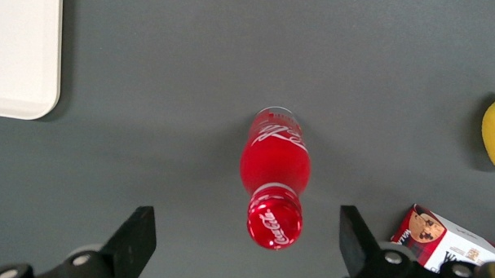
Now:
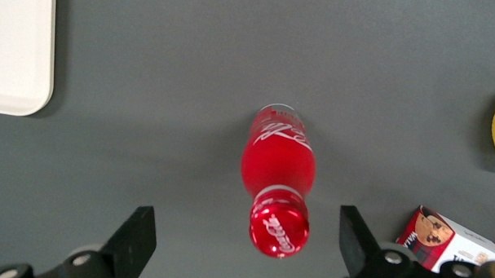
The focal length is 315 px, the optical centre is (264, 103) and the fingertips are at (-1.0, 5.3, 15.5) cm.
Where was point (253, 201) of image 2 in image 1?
[251, 197]
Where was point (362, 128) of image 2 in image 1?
[357, 129]
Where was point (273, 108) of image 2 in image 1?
[271, 111]
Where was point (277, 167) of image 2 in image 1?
[274, 167]
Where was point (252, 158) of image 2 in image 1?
[250, 158]
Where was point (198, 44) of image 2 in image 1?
[199, 50]
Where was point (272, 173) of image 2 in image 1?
[269, 172]
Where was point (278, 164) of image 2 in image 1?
[275, 163]
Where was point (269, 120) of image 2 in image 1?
[267, 122]
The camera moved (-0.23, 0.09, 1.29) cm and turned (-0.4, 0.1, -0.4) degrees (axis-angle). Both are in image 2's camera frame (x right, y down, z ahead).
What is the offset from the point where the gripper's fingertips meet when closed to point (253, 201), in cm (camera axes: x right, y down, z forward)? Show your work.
Same point in image 1: (251, 197)
Lens distortion: small
Without the rotation = (251, 197) rotated by (0.4, -0.1, 0.4) degrees = (250, 195)
Disparity in y = 195 - 201 = -6 px, too small to triangulate
Depth ~ 16.8 cm
Right of the camera = (x - centre x) * depth / focal length = (253 - 264) * 16.8 / 315 = -0.6 cm
Down from the camera = (y - centre y) * depth / focal length = (201 - 103) * 16.8 / 315 = 5.2 cm
From the fingertips = (right, down, depth) - fingertips = (-0.6, 5.2, 16.8) - (-1.0, 5.3, 15.5) = (0.4, -0.1, 1.3) cm
Would closing now pinch that exact spot? maybe
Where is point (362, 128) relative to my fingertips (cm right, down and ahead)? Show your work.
Same point in image 1: (357, 129)
Lens distortion: small
Without the rotation = (357, 129) rotated by (0.4, -0.1, 0.4) degrees = (356, 127)
Disparity in x = 356 - 362 = -6 px, too small to triangulate
Depth ~ 32.3 cm
Right of the camera = (x - centre x) * depth / focal length = (362 - 264) * 32.3 / 315 = 10.0 cm
Down from the camera = (y - centre y) * depth / focal length = (128 - 103) * 32.3 / 315 = 2.6 cm
From the fingertips = (right, down, depth) - fingertips = (10.0, 2.6, 32.3) - (-1.0, 5.3, 15.5) = (11.0, -2.7, 16.8) cm
Would closing now pinch that exact spot? no
